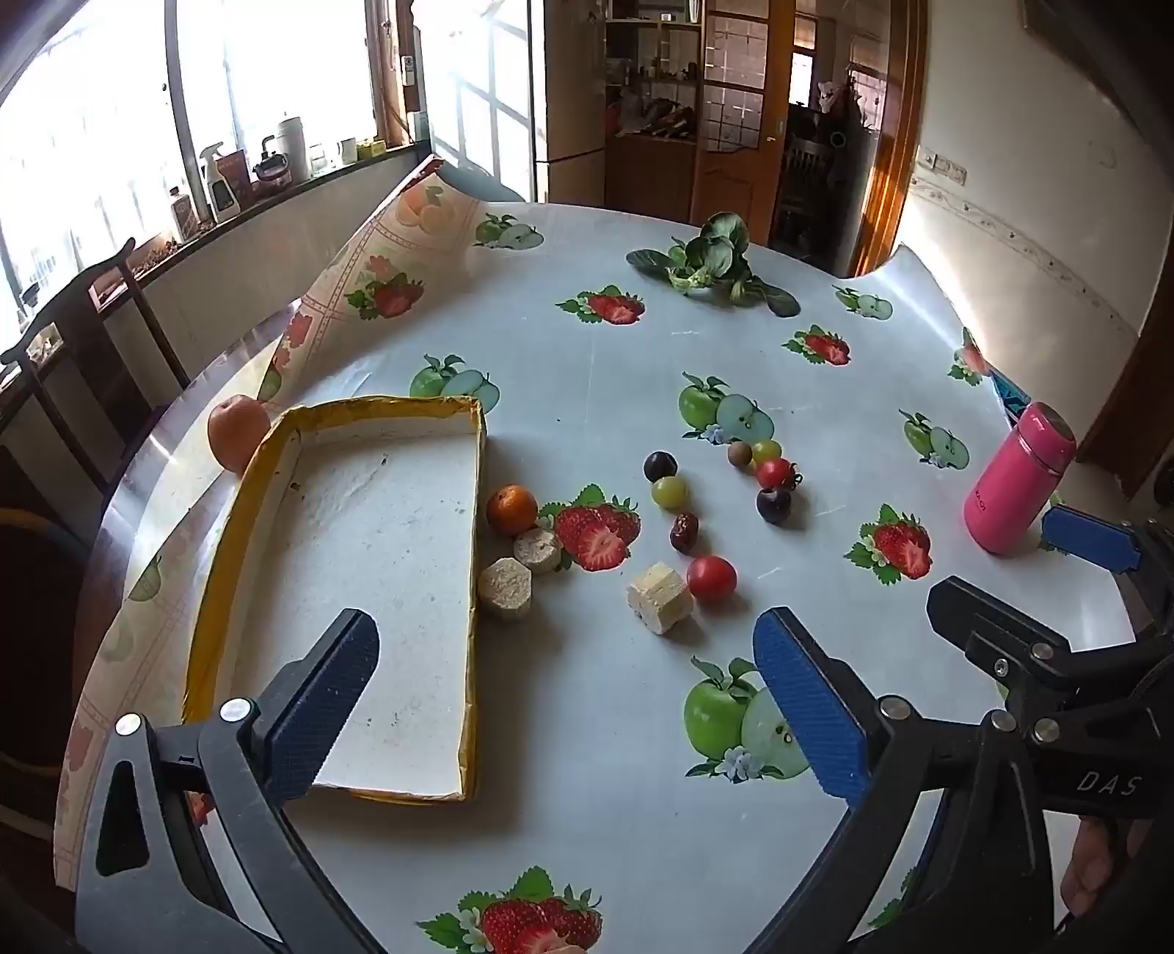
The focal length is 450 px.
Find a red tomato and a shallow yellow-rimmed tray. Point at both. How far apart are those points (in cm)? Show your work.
Red tomato: pixel (711, 577), depth ≈ 26.6 cm
Shallow yellow-rimmed tray: pixel (356, 498), depth ≈ 33.6 cm
Offset in the image plane ≈ 26.2 cm
Depth offset = 33.6 - 26.6 = 7.0 cm
Straight-line distance = √(offset in the image plane² + depth offset²) = √(26.2² + 7.0²) = 27.1 cm
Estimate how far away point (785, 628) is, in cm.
9.5
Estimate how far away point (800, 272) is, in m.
0.533
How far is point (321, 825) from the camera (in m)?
0.178
